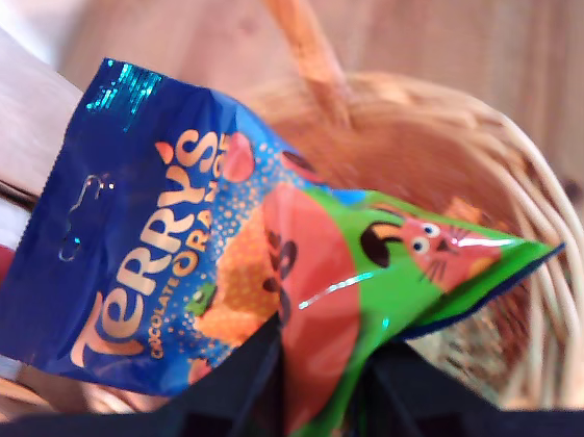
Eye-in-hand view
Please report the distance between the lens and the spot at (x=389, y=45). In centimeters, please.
35.7 cm
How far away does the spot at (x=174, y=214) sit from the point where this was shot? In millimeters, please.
134 mm
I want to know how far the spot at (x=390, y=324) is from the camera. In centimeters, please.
8.9 cm
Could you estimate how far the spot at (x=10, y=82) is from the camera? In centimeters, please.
41.5 cm
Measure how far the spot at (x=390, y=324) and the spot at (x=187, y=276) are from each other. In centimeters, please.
6.1 cm
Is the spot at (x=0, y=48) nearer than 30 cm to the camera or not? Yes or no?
No
